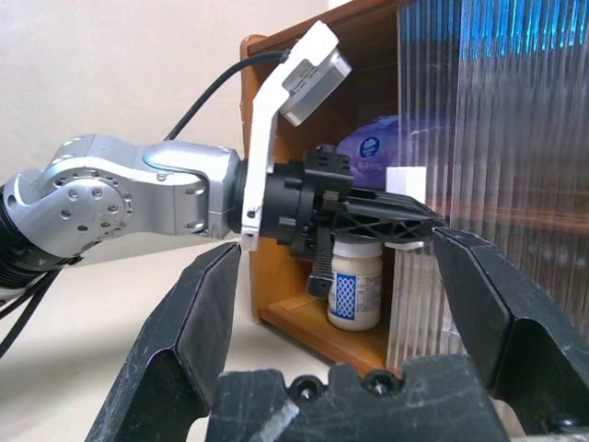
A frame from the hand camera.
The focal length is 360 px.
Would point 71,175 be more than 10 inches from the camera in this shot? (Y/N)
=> N.
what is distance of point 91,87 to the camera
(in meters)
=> Looks like 0.629 meters.
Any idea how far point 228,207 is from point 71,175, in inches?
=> About 3.4 inches.
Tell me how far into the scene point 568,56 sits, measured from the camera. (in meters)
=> Close to 0.188 meters.
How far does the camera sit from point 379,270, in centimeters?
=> It's about 35.9 centimeters away.
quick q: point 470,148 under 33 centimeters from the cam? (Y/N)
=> Y.
